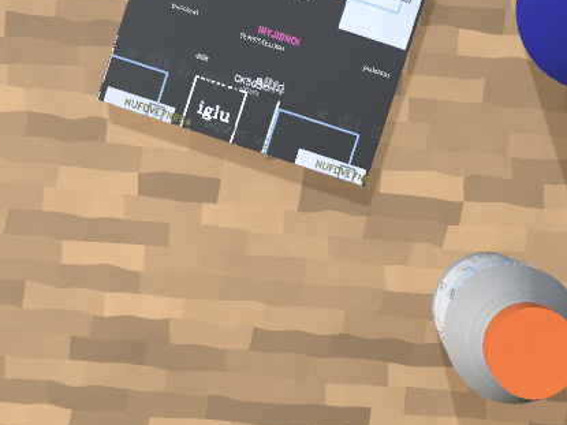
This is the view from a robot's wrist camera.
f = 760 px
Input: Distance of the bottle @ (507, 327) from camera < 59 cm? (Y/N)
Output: Y
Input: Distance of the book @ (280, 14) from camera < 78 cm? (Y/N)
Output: Y
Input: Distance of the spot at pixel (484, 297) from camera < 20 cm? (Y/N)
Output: N
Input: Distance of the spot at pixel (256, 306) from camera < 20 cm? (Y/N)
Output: N
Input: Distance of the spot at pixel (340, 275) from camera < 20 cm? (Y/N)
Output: N
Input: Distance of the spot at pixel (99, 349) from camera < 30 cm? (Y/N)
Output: N
